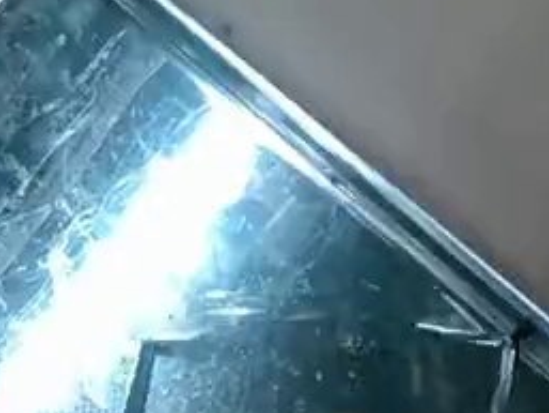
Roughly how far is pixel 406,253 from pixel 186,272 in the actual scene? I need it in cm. 7.0
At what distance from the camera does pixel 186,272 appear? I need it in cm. 26.9
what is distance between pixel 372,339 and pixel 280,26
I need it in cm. 10.2
